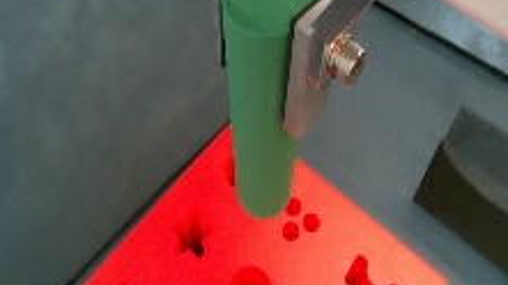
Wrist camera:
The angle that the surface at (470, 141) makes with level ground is 49 degrees.
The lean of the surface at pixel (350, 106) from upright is 90 degrees.
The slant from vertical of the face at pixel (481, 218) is 2 degrees.
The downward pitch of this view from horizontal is 49 degrees.
